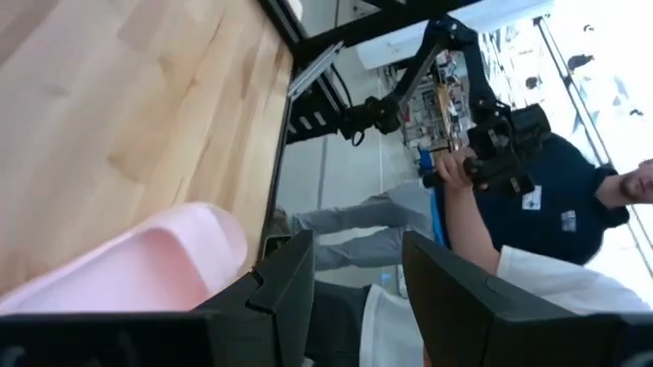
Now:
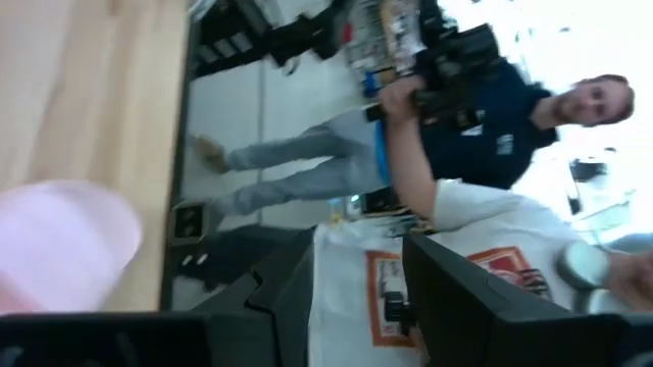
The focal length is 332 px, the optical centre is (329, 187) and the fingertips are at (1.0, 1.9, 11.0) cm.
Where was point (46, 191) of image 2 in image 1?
[200, 205]
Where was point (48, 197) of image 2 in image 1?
[198, 210]
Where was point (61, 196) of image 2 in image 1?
[205, 210]
